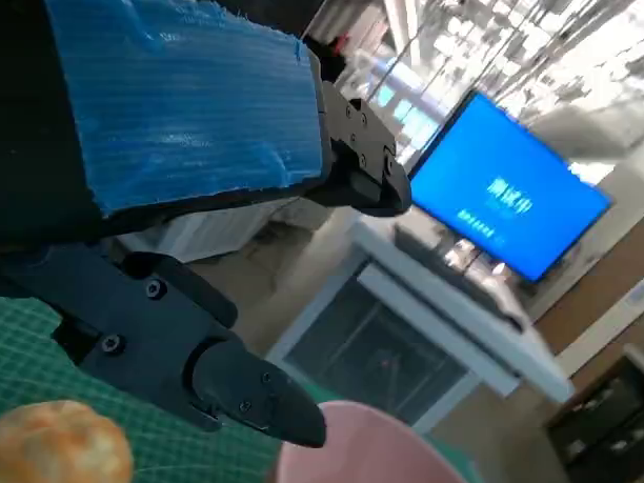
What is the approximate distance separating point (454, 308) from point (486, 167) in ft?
1.317

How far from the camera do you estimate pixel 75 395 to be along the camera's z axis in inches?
11.02

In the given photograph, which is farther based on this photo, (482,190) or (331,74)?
(331,74)

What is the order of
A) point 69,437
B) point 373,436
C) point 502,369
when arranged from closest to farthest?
point 69,437, point 373,436, point 502,369

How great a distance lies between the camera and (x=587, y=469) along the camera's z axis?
233.0cm

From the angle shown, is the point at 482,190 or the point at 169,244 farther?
the point at 169,244

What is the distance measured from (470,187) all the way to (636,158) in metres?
3.726

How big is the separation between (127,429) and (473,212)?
42.58 inches

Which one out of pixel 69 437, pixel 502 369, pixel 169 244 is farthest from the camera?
pixel 169 244

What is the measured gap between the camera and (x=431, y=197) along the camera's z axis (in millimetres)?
1175

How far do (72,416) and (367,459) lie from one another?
20.9 centimetres

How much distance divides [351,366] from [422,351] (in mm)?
236

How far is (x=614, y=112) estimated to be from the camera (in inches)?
147.92

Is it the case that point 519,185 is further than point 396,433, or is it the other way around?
point 519,185

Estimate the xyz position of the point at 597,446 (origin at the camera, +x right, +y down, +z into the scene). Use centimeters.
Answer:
(162.8, 121.4, 239.3)

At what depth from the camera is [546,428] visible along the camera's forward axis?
282.0 centimetres

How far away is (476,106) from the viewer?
1.097 meters

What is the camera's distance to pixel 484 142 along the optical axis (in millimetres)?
1119

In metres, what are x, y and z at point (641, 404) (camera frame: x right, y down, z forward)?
(1.869, 0.954, 2.367)

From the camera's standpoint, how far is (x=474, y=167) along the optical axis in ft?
3.744

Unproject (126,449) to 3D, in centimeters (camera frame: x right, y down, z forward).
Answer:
(-10.6, 11.3, 22.2)

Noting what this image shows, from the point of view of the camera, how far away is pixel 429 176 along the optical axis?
1158mm

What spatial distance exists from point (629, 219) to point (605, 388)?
1.947 meters
